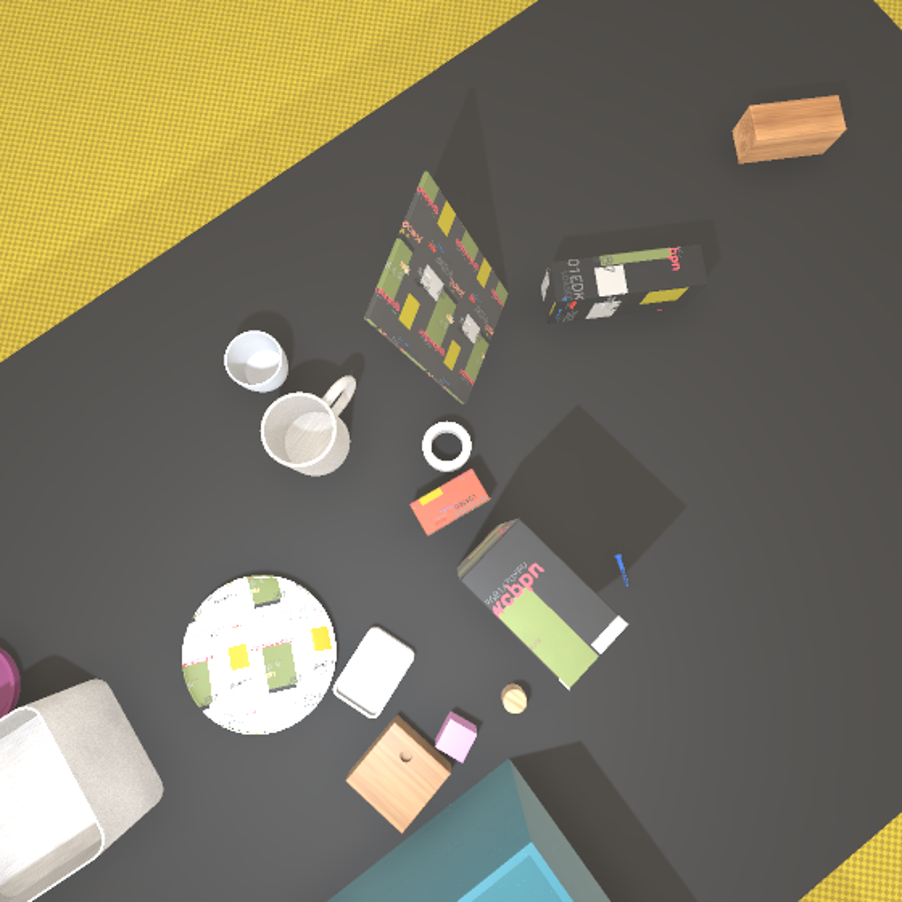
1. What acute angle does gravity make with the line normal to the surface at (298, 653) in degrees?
0
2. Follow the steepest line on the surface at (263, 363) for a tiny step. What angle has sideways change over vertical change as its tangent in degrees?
90
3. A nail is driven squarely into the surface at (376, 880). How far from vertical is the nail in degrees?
90
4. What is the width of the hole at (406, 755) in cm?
1.1
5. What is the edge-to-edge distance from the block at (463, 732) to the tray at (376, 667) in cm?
5.6
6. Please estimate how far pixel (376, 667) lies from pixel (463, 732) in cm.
10.1
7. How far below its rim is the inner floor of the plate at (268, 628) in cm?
1.0
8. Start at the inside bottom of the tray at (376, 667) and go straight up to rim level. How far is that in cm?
0.8
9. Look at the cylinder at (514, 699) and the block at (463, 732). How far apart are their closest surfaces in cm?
3.4
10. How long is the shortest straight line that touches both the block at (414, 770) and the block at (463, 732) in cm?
0.8
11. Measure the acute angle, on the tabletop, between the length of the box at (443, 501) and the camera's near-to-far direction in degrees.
60
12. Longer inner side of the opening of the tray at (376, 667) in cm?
6.7
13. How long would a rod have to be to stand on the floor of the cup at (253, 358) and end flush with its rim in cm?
4.1
